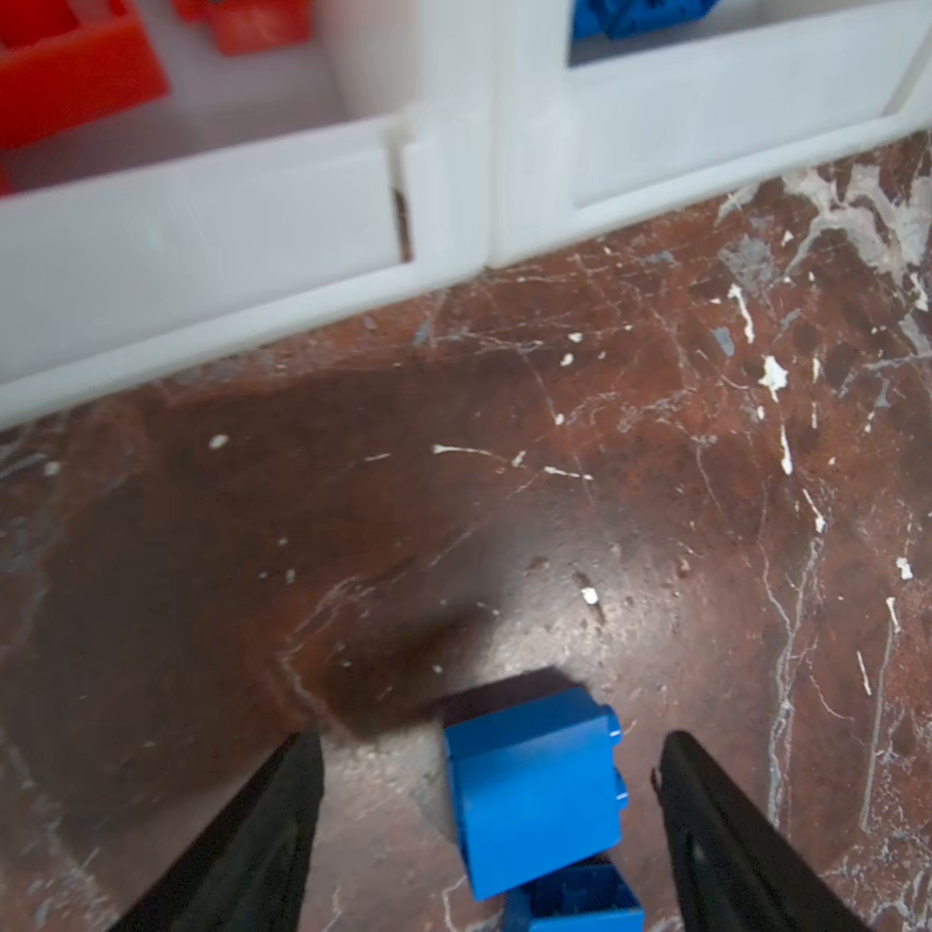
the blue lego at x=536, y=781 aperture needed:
4 cm.
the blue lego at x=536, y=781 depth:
12 cm.
